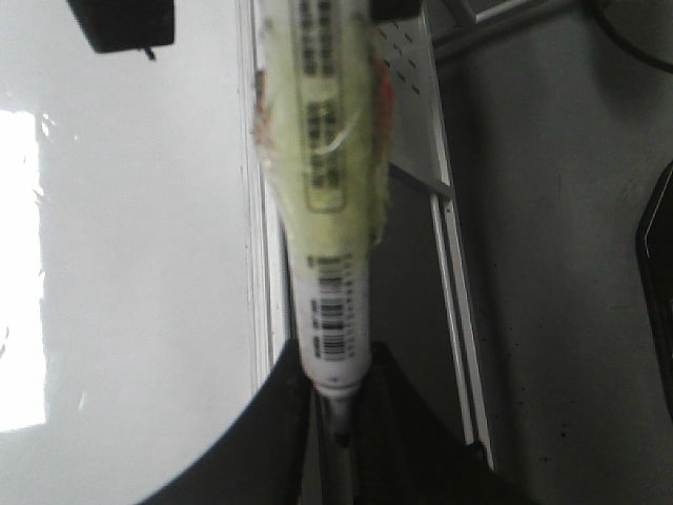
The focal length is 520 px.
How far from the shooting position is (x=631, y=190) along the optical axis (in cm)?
94.8

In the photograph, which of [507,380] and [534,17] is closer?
[507,380]

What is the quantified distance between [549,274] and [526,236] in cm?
8.7

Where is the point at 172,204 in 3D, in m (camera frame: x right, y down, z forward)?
(-0.085, -0.014, 0.269)

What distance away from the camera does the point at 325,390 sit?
0.335 feet

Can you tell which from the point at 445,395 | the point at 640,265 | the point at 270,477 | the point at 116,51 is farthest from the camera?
the point at 640,265

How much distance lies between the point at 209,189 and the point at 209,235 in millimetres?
25

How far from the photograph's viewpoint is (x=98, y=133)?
0.902 feet

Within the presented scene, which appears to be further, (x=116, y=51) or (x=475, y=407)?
(x=475, y=407)

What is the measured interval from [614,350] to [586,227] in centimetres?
22.5

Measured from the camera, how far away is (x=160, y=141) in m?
0.278

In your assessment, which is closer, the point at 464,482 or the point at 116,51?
the point at 464,482

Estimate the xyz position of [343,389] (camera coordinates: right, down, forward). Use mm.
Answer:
(1, 31, 102)

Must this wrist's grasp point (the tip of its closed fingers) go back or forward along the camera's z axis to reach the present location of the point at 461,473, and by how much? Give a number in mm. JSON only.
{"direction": "back", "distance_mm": 49}

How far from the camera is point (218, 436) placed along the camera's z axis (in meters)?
0.242

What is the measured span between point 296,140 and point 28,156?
9.68 inches

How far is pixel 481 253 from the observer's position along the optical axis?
1.084 meters

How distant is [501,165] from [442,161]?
43.8 cm

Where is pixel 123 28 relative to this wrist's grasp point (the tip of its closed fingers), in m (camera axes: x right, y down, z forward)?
(-0.047, -0.078, 0.001)

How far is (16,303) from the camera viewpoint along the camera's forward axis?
248mm

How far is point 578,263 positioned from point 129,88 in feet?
2.954

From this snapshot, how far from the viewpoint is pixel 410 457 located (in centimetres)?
7.1

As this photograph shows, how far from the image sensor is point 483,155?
112.4 centimetres

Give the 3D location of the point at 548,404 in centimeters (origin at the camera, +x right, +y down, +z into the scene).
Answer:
(38.7, 31.7, 95.8)

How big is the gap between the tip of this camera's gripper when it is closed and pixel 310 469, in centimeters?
16.2

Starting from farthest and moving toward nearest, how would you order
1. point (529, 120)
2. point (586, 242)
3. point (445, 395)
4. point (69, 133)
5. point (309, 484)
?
point (529, 120)
point (586, 242)
point (445, 395)
point (69, 133)
point (309, 484)

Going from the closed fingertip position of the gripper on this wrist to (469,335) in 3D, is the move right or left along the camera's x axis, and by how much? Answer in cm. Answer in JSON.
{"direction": "right", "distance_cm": 16.1}
